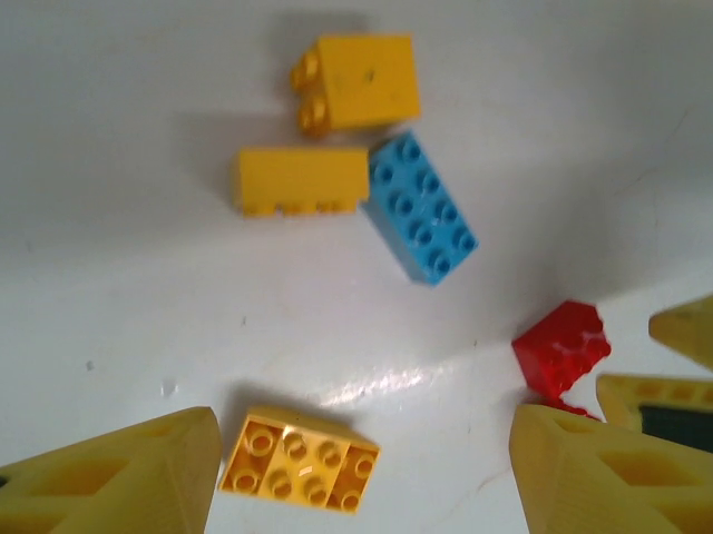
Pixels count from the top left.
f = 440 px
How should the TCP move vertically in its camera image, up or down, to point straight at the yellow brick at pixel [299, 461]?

down

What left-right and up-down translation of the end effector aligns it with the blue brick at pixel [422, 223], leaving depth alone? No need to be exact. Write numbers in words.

right: three centimetres; up: one centimetre

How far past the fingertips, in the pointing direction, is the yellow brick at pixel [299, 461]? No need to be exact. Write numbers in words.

five centimetres

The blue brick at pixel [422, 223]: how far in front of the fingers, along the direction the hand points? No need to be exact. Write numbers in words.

eleven centimetres

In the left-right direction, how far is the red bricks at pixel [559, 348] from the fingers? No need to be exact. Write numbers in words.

right: ten centimetres

